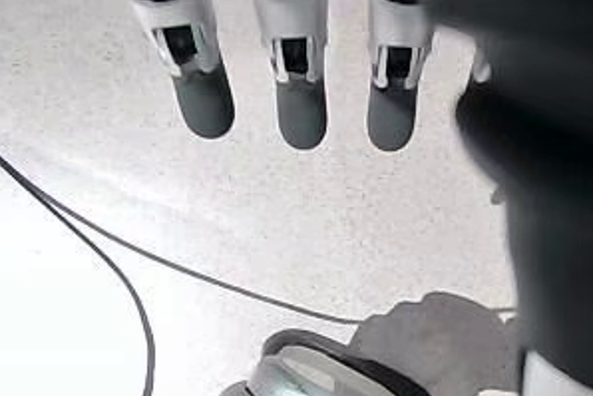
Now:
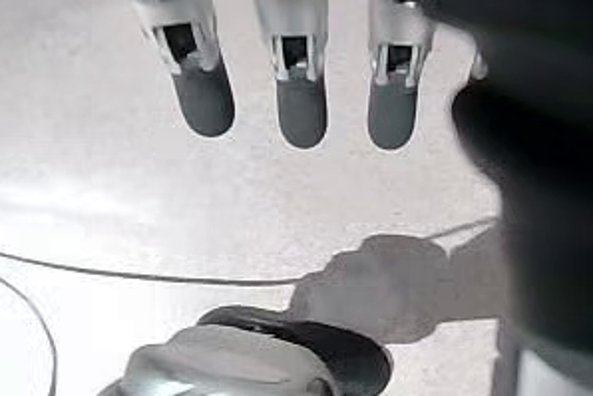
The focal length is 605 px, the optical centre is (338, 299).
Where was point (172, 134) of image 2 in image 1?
[279, 161]
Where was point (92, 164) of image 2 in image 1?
[203, 173]
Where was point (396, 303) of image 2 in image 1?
[451, 361]
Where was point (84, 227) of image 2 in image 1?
[182, 229]
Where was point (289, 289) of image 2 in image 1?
[355, 325]
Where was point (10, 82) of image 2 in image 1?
[148, 87]
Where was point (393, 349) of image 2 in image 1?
out of view
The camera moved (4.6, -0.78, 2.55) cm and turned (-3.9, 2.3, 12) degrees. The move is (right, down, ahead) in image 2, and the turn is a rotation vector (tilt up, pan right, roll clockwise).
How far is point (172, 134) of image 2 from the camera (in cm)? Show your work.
Match in image 1: (279, 161)
Lens distortion: small
Without the rotation = (279, 161) rotated by (3.9, -2.3, -12) degrees = (221, 135)
Shift in x = 221 − 172 = 49 px
Pixels from centre = 221 − 338 = -117 px
Depth = (focal length × move right − pixels from centre × move ahead) ÷ shift = (605 × 4.6 − (-117) × 2.55) ÷ 49 = (2783 − (-298.35)) ÷ 49 = 3081.35 ÷ 49 = 62.9 cm
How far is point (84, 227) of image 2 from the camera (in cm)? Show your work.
Match in image 1: (182, 229)
Lens distortion: small
Without the rotation = (182, 229) rotated by (3.9, -2.3, -12) degrees = (139, 223)
Shift in x = 139 − 84 = 55 px
Pixels from centre = 139 − 338 = -199 px
Depth = (focal length × move right − pixels from centre × move ahead) ÷ shift = (605 × 4.6 − (-199) × 2.55) ÷ 55 = (2783 − (-507.45)) ÷ 55 = 3290.45 ÷ 55 = 59.8 cm
